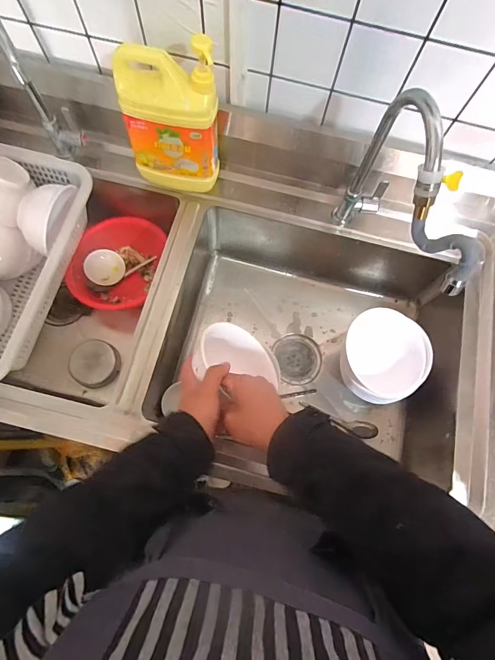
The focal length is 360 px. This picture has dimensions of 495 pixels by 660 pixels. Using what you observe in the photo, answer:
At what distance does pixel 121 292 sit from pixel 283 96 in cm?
51.9

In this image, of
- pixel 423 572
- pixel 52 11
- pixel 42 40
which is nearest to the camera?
pixel 423 572

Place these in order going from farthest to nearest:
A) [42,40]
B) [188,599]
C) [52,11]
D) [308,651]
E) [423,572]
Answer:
1. [42,40]
2. [52,11]
3. [423,572]
4. [188,599]
5. [308,651]

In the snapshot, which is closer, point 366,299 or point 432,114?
point 432,114

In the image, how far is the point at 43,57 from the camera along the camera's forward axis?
26.02 inches

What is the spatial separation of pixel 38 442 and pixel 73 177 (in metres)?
0.84

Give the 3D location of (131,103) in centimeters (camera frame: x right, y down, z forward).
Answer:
(-17.6, -34.3, 54.8)

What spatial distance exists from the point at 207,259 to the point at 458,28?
57.1cm

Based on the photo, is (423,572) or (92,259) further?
(92,259)

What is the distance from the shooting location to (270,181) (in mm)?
725

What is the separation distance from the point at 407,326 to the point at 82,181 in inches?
26.04

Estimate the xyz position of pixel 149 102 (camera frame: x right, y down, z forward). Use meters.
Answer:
(-0.144, -0.336, 0.535)

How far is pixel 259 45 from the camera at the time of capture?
0.54 metres

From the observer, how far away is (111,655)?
0.21 m

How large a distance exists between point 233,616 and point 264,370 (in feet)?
1.22

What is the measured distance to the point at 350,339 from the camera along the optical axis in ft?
2.02

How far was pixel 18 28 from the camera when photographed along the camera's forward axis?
61.3cm

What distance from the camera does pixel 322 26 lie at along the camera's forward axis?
0.50m

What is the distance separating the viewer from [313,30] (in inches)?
20.08

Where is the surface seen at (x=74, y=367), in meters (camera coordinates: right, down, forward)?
(-0.358, 0.078, 0.751)

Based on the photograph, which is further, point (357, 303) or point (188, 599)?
point (357, 303)

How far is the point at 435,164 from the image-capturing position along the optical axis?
40.5 cm

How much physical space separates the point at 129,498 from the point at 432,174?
487 millimetres
